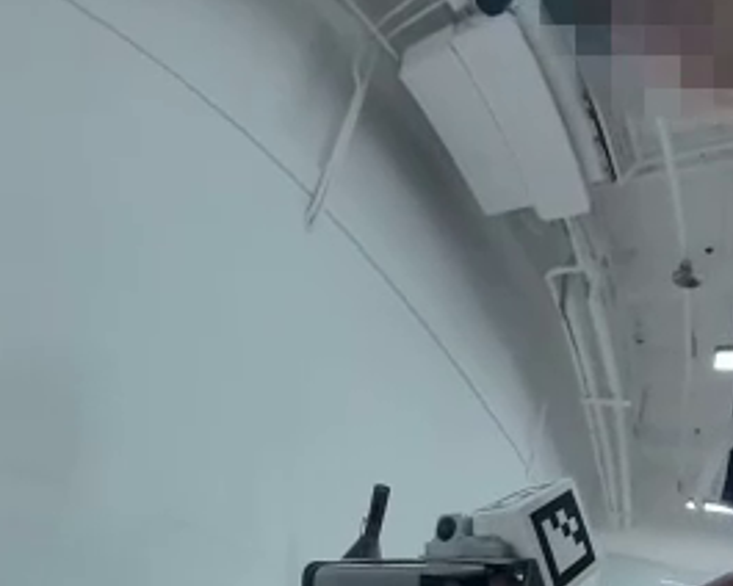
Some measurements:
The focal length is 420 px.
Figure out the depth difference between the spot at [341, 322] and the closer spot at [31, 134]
Close to 74.2 cm.
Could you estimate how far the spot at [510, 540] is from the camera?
It's about 24.7 cm away.
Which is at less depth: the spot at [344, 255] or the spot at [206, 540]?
It looks like the spot at [206, 540] is nearer.
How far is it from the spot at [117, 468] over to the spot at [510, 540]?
It's about 89.5 cm.
